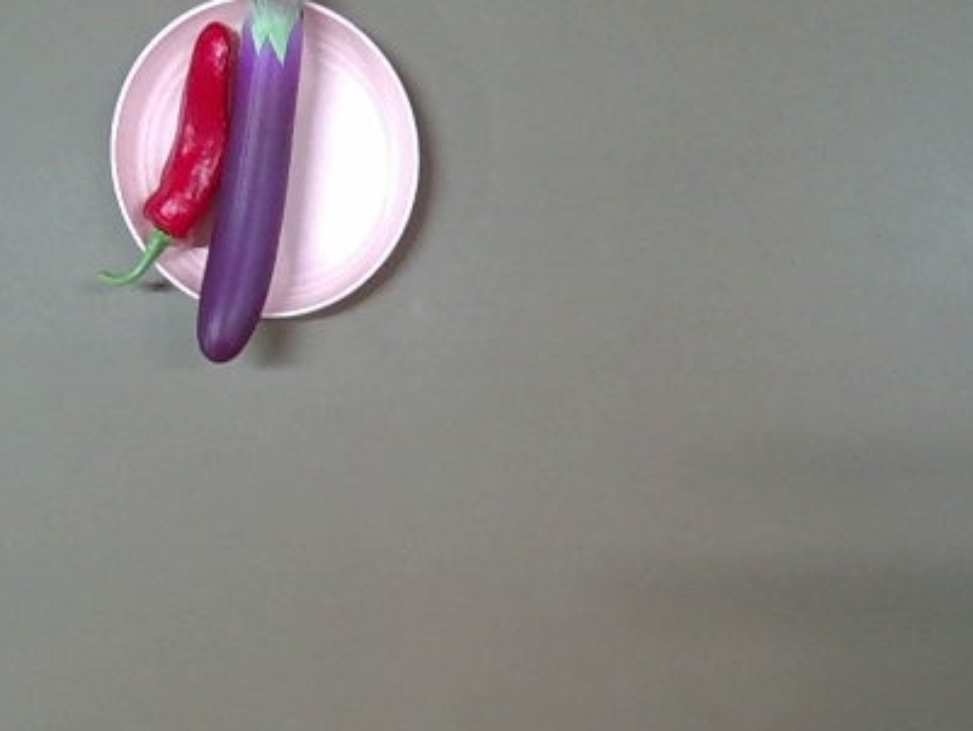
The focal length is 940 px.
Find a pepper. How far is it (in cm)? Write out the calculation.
Location: (195, 166)
Edges: (142, 275), (236, 40)
Size in pixels = √((236 − 142)² + (275 − 40)²) = 253 px
True size ≈ 15.7 cm
Distance from the camera = focal length × true size / size in pixels = 940 × 15.7 / 253 = 58.3 cm
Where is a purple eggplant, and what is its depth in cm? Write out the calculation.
Location: (248, 205)
Edges: (225, 146), (290, 156)
Size in pixels = √((290 − 225)² + (156 − 146)²) = 66 px
True size ≈ 3.9 cm
Distance from the camera = focal length × true size / size in pixels = 940 × 3.9 / 66 = 55.5 cm
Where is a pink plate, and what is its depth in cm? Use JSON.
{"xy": [357, 137], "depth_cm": 60.7}
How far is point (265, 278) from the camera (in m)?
0.58
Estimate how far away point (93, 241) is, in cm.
63.2
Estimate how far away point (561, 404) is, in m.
0.64
